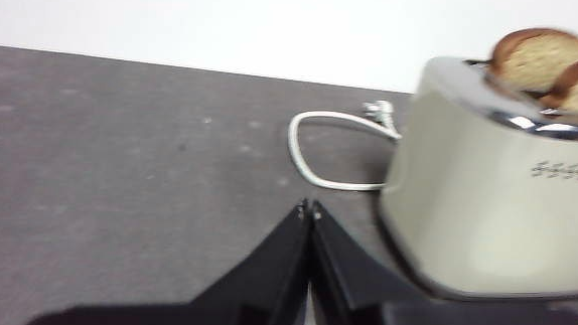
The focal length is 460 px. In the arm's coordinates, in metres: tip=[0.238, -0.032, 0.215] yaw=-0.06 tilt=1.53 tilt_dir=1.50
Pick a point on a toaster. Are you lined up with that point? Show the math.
Toaster: pixel (500, 205)
Going straight down, the gripper lands: below the picture
Error right in the picture ≈ 0.166 m
Error up in the picture ≈ 0.184 m
Picture right, in the arm's axes = (cos(yaw), sin(yaw)) = (cos(-0.06), sin(-0.06)) = (0.998, -0.060)
Picture up, in the arm's axes = (-sin(yaw), cos(yaw)) = (0.060, 0.998)
Move = error right * picture right + error up * picture up = 0.166 * (0.998, -0.060) + 0.184 * (0.060, 0.998) = (0.177, 0.174) m
New position = tip + move = (0.238, -0.032) + (0.177, 0.174) = (0.415, 0.142) m
Distance to move = sqrt(0.177^2 + 0.174^2) = 0.248 m
Lined up (within 0.02 m)? 0.248 >= 0.02, so no
